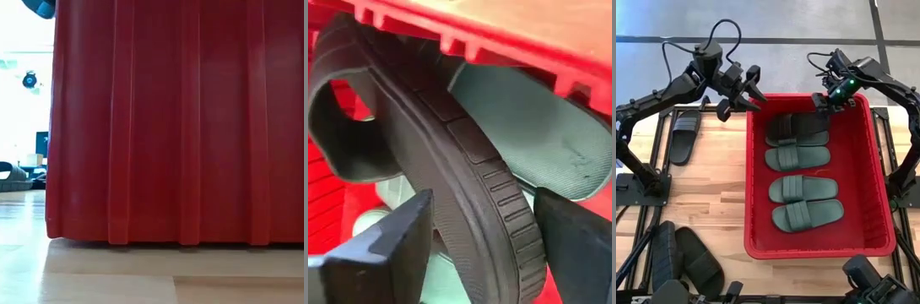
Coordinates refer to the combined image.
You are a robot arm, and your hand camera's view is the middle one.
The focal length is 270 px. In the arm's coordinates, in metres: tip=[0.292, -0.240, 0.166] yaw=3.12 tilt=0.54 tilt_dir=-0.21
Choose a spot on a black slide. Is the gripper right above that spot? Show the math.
Black slide: at (464, 182)
Going straight down, the gripper lands at: (487, 198)
Offset right in the image ≈ -0.001 m
Offset up in the image ≈ 0.012 m
Image right, in the arm's axes = (cos(yaw), sin(yaw)) = (cos(3.12), sin(3.12)) = (-1.000, 0.022)
Image up, in the arm's axes = (-sin(yaw), cos(yaw)) = (-0.022, -1.000)
Move = offset right × image right + offset up × image up = -0.001 × (-1.000, 0.022) + 0.012 × (-0.022, -1.000) = (0.001, -0.012) m
Target = tip + move = (0.292, -0.240) + (0.001, -0.012) = (0.293, -0.252) m
Distance to move = √(0.001² + (-0.012)²) = 0.012 m
Lined up (within 0.02 m)? 0.012 < 0.02, so yes
